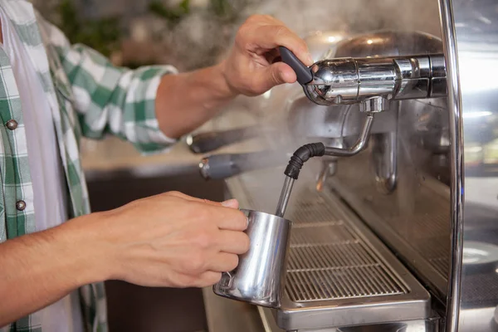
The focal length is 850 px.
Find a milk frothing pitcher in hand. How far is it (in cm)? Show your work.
Position in the image: (260, 262)
Opposite edges: (246, 301), (275, 216)
Apparent size = sqrt((275 - 246)^2 + (301 - 216)^2) = 90 px
Actual size: about 8.9 cm
Depth = focal length * actual size / apparent size = 850 * 8.9 / 90 = 84.1 cm
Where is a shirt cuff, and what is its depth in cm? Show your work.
Position in the image: (149, 119)
Opposite edges: (151, 153), (153, 65)
Apparent size = sqrt((153 - 151)^2 + (153 - 65)^2) = 88 px
Actual size: about 13.3 cm
Depth = focal length * actual size / apparent size = 850 * 13.3 / 88 = 128.5 cm
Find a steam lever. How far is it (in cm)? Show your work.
Position in the image: (296, 65)
Opposite edges: (280, 46), (310, 81)
Apparent size = sqrt((310 - 280)^2 + (81 - 46)^2) = 46 px
Actual size: about 4.7 cm
Depth = focal length * actual size / apparent size = 850 * 4.7 / 46 = 86.8 cm
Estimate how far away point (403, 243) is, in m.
1.04
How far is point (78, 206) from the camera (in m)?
1.14
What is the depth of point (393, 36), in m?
0.96
